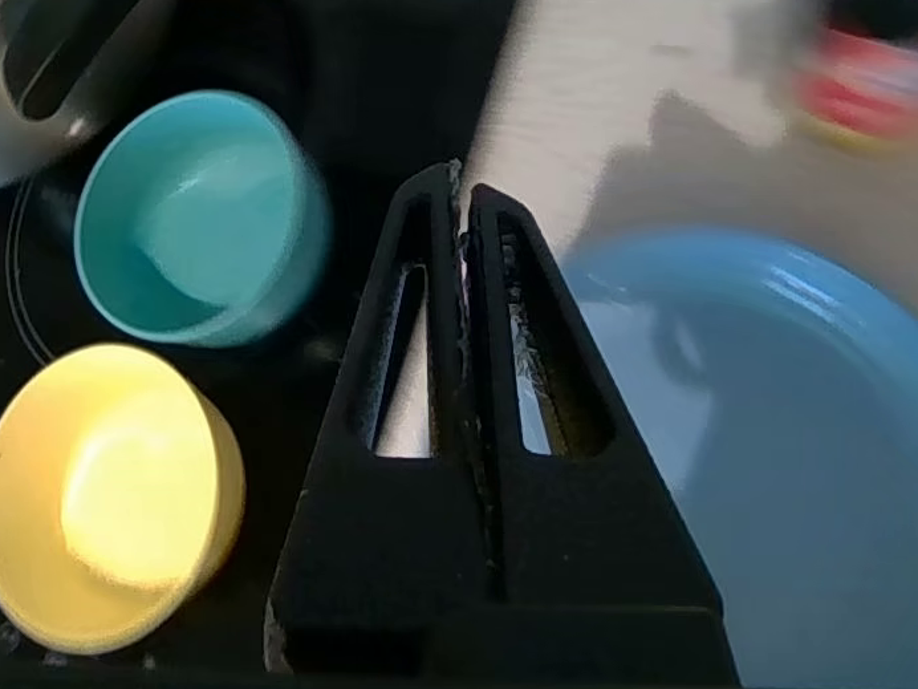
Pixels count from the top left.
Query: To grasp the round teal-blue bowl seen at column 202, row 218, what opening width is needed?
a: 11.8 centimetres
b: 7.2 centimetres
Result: a: 11.8 centimetres
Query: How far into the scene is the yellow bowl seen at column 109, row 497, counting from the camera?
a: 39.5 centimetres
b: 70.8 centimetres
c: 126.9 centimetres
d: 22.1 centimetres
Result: a: 39.5 centimetres
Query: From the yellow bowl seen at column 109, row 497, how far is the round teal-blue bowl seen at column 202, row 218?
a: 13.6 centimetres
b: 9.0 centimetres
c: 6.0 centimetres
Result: a: 13.6 centimetres
